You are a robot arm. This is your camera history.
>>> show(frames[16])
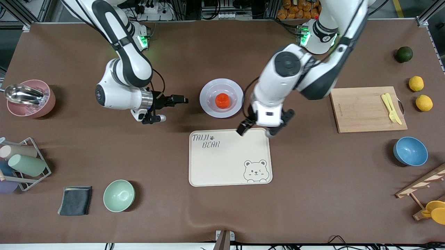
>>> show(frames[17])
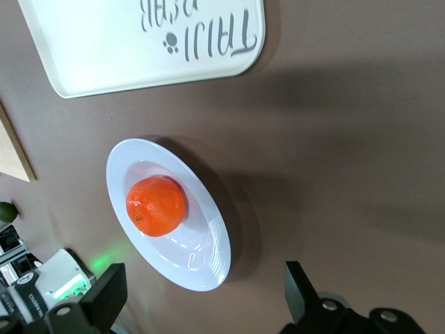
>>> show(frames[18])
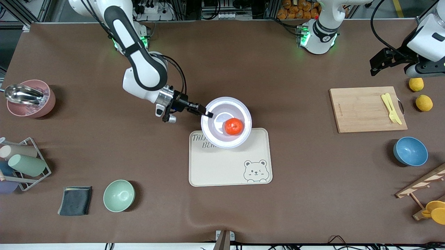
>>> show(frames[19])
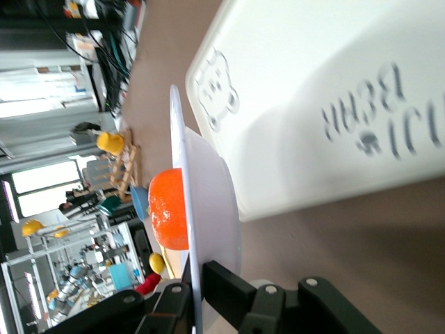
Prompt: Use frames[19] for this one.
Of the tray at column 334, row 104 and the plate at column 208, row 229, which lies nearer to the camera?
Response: the plate

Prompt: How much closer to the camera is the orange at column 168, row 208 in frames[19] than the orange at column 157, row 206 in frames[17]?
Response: 12.3 centimeters

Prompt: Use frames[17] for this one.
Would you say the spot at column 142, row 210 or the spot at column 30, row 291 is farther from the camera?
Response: the spot at column 30, row 291

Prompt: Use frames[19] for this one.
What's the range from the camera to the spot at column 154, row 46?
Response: approximately 60.6 centimeters

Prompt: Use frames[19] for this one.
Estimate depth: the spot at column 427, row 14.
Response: approximately 17.4 centimeters

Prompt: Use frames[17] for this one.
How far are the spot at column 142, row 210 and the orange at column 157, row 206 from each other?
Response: approximately 1.8 centimeters

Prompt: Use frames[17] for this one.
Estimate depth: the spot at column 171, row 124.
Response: approximately 31.4 centimeters

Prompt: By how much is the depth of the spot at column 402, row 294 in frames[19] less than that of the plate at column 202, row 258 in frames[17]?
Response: 11.1 centimeters

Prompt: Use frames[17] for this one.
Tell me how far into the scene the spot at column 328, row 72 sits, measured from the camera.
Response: approximately 19.3 centimeters

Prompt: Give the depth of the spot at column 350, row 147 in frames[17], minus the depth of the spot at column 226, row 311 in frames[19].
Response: 11.0 centimeters

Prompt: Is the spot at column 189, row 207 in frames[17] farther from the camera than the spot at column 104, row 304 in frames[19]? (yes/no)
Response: yes

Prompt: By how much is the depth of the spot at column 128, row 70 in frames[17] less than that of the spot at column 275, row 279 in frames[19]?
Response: 9.7 centimeters

